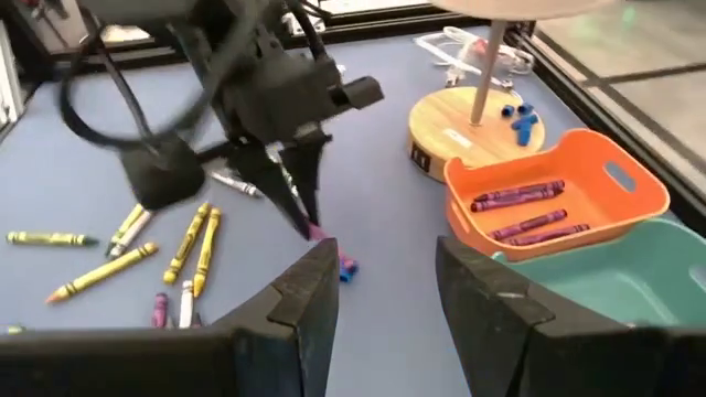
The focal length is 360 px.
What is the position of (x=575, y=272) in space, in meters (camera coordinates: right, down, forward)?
(0.177, 0.060, 0.284)

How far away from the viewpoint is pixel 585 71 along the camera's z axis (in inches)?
78.35

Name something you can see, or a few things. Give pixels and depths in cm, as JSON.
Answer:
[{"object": "orange tray", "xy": [557, 204], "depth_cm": 33.7}]

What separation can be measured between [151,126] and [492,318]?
0.506 m

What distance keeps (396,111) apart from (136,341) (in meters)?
0.447

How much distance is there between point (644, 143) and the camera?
36.9cm

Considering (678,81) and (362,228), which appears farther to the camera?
(678,81)

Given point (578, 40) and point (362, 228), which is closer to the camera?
point (362, 228)

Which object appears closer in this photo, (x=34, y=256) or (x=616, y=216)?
(x=616, y=216)

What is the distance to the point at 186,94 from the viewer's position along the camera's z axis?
51.9 centimetres

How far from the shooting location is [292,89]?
0.678ft

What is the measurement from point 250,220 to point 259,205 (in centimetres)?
1.9

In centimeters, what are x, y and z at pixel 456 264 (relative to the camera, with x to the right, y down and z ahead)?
(2.5, 1.6, 8.6)

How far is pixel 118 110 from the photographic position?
49.8 centimetres

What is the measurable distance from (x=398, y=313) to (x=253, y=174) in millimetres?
152

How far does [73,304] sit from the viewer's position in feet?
0.981

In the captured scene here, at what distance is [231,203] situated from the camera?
1.203 feet

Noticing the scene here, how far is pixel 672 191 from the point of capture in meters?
0.332
